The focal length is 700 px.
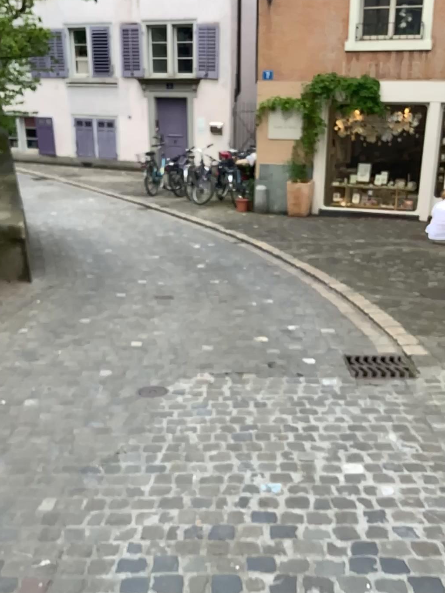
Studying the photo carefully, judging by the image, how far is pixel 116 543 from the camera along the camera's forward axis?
2503mm

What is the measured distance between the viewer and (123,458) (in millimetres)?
3163

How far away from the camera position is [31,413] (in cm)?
368

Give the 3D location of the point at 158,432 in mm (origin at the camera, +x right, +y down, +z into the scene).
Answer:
(-316, 676, 3448)

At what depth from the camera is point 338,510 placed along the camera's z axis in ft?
8.87

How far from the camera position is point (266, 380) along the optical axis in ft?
13.7

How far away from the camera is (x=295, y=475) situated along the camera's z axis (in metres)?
3.00

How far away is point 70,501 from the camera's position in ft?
9.16

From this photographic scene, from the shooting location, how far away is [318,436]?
3.39 meters

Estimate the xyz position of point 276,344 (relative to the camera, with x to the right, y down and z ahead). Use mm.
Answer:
(378, 340, 4921)

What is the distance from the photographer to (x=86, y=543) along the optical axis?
250cm

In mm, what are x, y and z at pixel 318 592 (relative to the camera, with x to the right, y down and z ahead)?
(309, 951, 2224)
